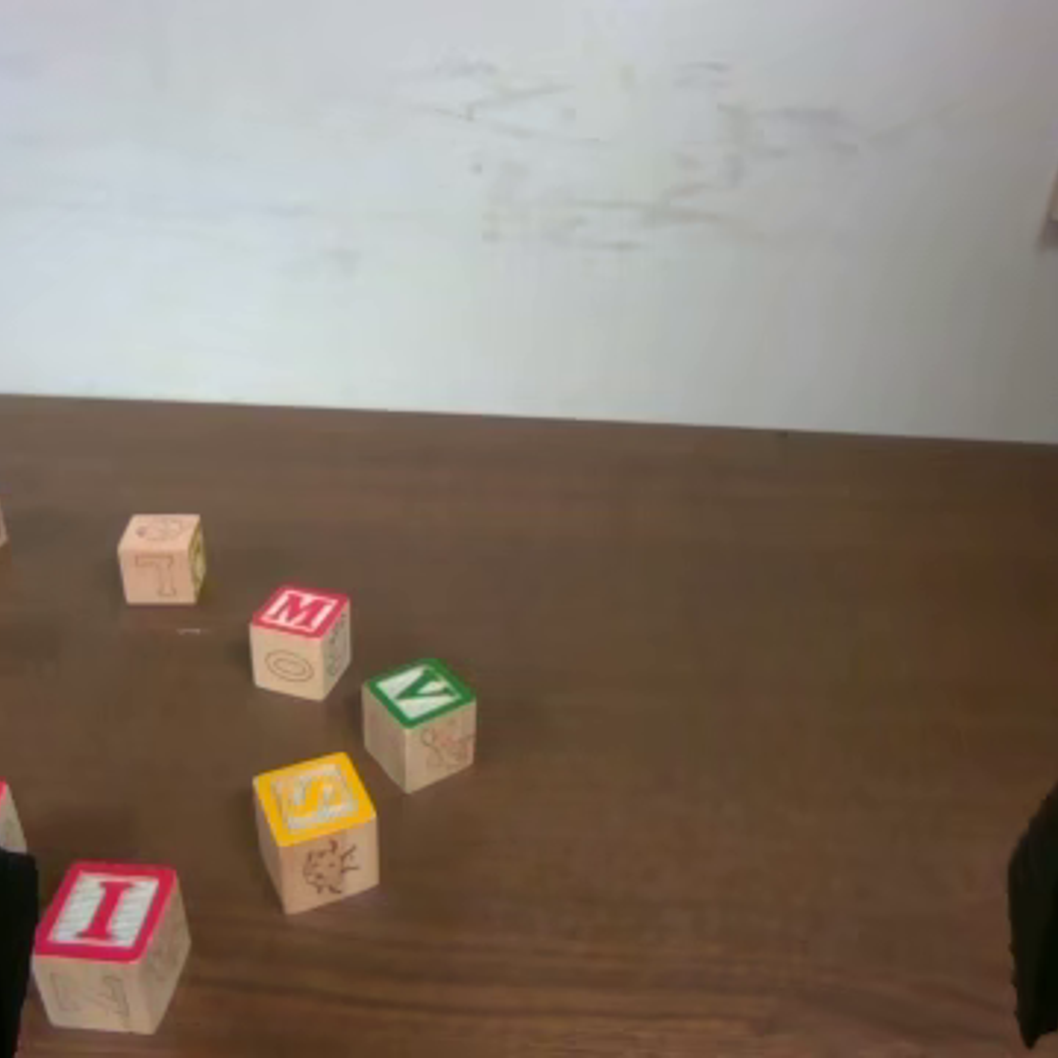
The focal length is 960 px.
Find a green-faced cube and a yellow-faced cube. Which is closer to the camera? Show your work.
Green-faced cube: at (418, 703), depth ≈ 32.9 cm
Yellow-faced cube: at (315, 812), depth ≈ 28.4 cm
Compare the depths: 28.4 < 32.9
Closer to the camera: yellow-faced cube
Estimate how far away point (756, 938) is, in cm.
28.7
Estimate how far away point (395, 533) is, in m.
0.489
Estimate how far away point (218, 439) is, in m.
0.576
